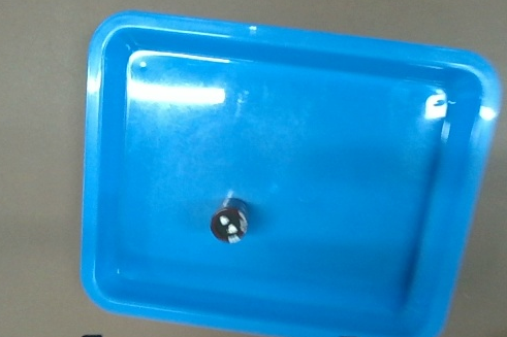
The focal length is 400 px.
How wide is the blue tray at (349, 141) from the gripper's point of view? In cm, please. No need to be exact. 34 cm
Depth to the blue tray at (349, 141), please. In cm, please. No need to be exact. 36 cm
